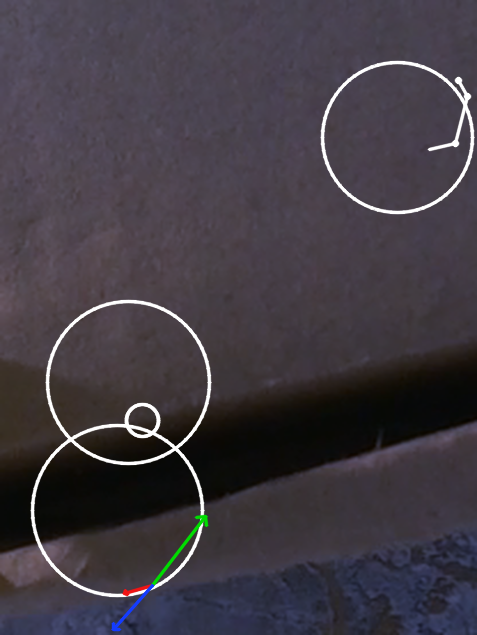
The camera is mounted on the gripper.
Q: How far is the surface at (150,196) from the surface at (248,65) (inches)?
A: Somewhere around 0.9 in.
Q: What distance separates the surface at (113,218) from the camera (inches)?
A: It's 5.1 in away.
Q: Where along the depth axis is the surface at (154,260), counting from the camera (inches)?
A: 4.9 in, roughly.
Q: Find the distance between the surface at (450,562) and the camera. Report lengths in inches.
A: I'd estimate 4.6 in.
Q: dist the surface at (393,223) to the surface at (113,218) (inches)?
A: I'd say 1.5 in.
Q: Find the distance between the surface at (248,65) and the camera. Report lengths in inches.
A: The camera is 5.2 in from the surface at (248,65).
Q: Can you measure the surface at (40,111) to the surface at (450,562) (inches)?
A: They're about 3.5 in apart.
